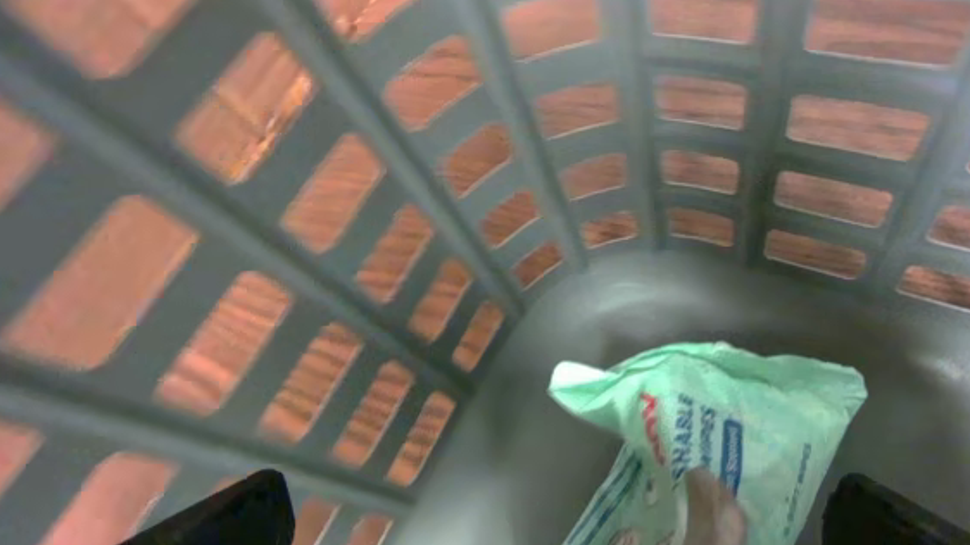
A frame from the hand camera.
Input: How far must the end effector move forward until its tips are level with the teal packet at (713, 407)?
(a) 0.5cm
(b) 1.0cm
(c) 1.8cm
(d) 3.2cm
Output: d
Input: Does the end effector need a leftward or rightward shift to align with the teal packet at (713, 407)?
(a) left
(b) right
Output: b
